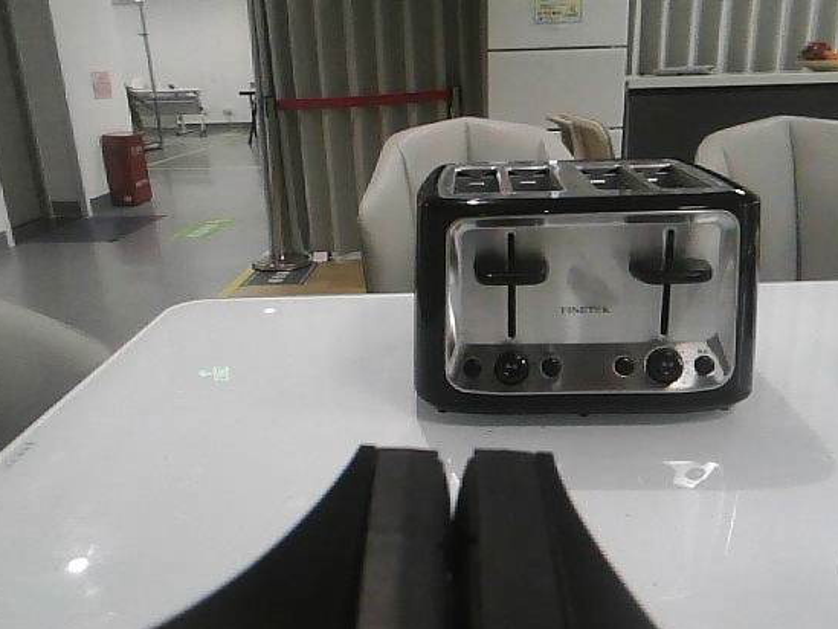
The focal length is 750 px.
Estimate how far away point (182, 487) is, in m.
0.514
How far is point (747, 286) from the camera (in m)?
0.554
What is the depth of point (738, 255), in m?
0.546
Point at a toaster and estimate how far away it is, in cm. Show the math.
Location: (585, 286)
Endpoints: (415, 286), (754, 286)
Size in pixels = 754 − 415 = 339 px
True size ≈ 25.1 cm
Depth = focal length × true size / size in pixels = 750 × 25.1 / 339 = 55.5 cm
